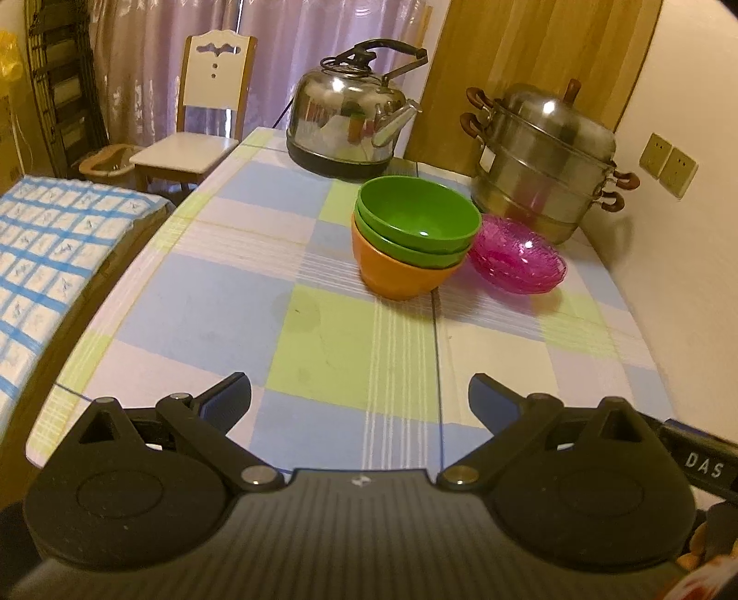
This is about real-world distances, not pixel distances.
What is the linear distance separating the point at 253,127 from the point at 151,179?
0.558m

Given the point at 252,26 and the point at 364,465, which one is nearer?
the point at 364,465

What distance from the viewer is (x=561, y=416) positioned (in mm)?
82

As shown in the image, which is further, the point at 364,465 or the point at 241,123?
the point at 241,123

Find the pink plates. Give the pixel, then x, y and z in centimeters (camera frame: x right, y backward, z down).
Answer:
[518,259], at (26.7, -53.9, -5.6)

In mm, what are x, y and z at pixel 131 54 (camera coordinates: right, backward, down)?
(-1230, -1211, -1285)

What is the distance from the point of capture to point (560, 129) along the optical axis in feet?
1.538

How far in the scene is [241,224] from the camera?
18.56 inches

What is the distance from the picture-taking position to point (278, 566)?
38 mm

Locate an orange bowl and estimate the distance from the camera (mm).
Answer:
(397, 277), 385 mm

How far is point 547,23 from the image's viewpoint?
0.498m

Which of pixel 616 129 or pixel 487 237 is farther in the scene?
pixel 616 129

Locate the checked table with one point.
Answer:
(231, 300)

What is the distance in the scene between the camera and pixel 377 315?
16.02 inches

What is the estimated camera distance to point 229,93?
132.8 cm

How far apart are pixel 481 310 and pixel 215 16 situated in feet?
5.512

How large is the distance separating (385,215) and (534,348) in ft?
0.888

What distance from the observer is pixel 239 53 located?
120.1cm

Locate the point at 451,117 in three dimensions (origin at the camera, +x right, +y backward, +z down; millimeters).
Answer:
(210, -698, -400)

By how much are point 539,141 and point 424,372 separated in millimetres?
441
